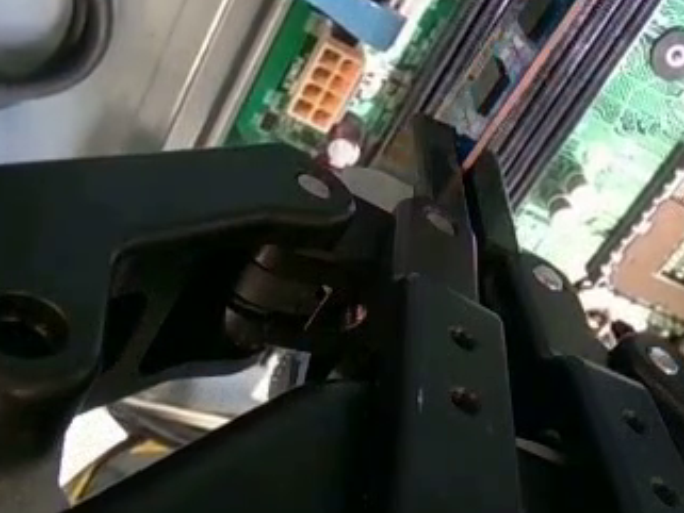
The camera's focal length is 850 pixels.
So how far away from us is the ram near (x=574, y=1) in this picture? Approximately 16 cm.
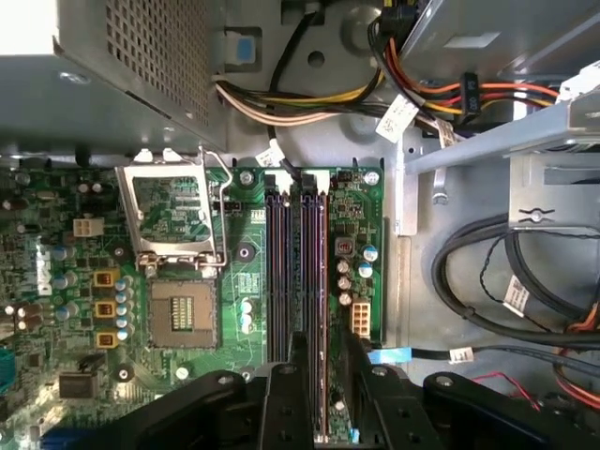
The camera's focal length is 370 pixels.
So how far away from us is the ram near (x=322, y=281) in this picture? Approximately 21 cm.
